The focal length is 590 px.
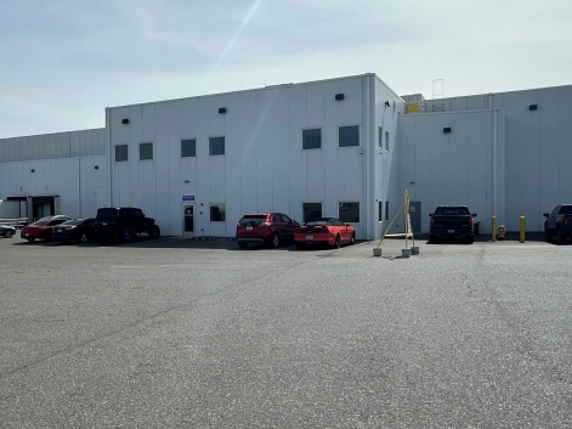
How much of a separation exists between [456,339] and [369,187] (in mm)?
22175

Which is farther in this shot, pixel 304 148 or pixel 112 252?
pixel 304 148

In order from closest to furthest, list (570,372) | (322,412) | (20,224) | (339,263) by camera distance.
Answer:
(322,412), (570,372), (339,263), (20,224)

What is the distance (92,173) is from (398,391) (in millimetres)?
42035

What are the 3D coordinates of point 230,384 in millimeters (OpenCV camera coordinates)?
(-537, 1626, 5600)

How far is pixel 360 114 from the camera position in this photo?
1166 inches

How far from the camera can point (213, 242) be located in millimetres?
29509

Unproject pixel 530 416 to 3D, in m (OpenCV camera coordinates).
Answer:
(1.93, 1.61, 4.93)

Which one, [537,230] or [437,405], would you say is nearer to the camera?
[437,405]

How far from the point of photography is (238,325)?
8.38m

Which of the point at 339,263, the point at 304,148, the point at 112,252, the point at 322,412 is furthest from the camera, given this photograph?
the point at 304,148

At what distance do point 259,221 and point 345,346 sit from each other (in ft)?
59.3

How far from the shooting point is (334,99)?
30063 mm

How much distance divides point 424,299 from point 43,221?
27227 millimetres

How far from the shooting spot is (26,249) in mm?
25948

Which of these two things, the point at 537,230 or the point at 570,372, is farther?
the point at 537,230

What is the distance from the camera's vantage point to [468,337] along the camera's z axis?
7.63m

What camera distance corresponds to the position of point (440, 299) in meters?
10.6

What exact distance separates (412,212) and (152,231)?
15176 mm

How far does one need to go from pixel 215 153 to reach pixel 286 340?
2629cm

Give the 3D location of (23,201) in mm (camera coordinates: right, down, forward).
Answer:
(-21740, -1113, 46871)

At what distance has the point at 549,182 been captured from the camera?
117ft

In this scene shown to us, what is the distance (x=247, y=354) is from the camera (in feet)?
22.1
